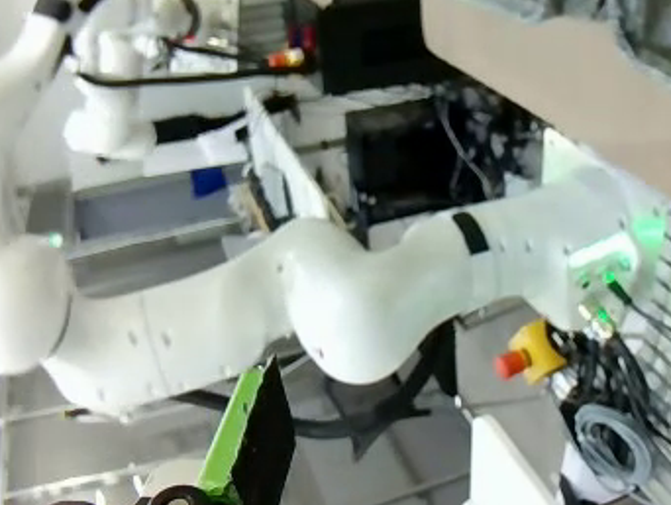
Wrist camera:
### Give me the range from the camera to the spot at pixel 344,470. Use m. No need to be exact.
Approx. 3.30 metres

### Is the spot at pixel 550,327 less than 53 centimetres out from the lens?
No

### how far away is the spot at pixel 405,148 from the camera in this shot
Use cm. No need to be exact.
Approx. 293 centimetres

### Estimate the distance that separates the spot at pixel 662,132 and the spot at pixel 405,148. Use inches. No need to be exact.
Approx. 97 inches

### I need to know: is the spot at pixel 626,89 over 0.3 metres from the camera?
Yes

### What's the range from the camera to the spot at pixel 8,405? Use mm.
Approx. 3761 millimetres

